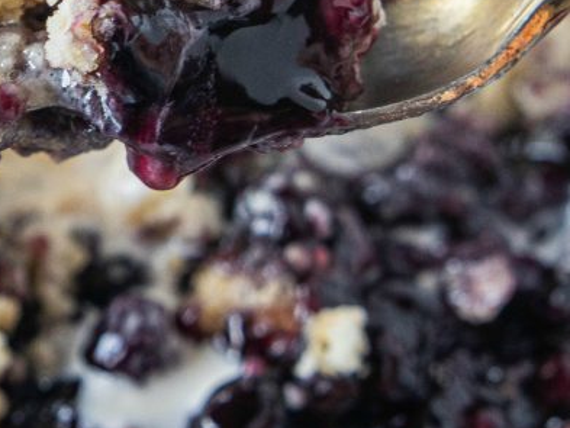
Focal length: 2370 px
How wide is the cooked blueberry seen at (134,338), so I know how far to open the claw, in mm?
11 mm
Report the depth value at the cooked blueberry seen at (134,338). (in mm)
287 mm
